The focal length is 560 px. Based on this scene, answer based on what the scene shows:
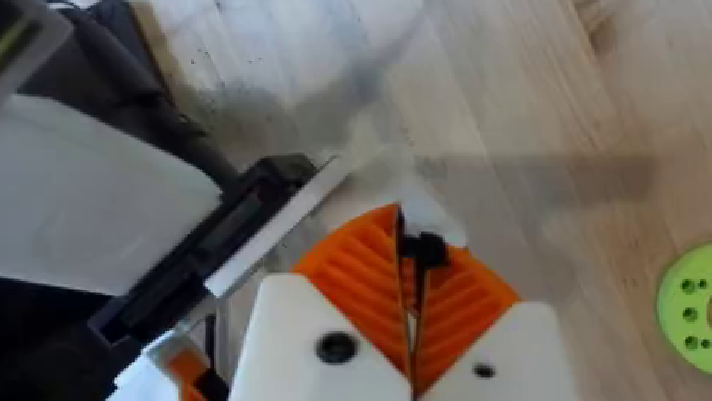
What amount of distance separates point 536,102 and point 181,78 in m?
0.258

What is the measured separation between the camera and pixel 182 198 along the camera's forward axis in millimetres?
205

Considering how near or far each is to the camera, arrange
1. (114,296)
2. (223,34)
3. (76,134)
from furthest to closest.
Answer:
1. (223,34)
2. (114,296)
3. (76,134)

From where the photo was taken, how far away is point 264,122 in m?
0.413

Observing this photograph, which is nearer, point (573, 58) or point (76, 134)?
point (76, 134)

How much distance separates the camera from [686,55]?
354 mm

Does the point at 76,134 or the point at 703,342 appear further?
the point at 703,342

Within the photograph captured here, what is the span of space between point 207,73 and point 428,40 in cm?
16.4

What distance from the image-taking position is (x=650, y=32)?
14.06 inches

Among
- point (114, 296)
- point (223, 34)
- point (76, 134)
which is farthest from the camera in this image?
point (223, 34)

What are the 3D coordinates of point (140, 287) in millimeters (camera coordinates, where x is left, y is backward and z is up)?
(81, -218, -33)

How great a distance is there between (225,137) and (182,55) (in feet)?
0.222

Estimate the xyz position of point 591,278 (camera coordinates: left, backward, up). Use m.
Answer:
(-0.164, -0.375, -0.055)

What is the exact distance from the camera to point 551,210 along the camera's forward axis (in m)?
0.377

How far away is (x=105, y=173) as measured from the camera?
18.3cm

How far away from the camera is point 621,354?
1.229 feet

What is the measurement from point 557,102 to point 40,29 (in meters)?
0.316

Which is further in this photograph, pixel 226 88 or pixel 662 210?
pixel 226 88

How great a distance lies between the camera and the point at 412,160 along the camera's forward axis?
39.4 centimetres

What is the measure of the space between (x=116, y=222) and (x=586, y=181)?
298 millimetres

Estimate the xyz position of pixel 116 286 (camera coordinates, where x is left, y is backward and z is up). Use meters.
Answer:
(0.086, -0.209, -0.031)

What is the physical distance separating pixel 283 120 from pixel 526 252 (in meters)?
0.199

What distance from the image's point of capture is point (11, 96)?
0.157 m
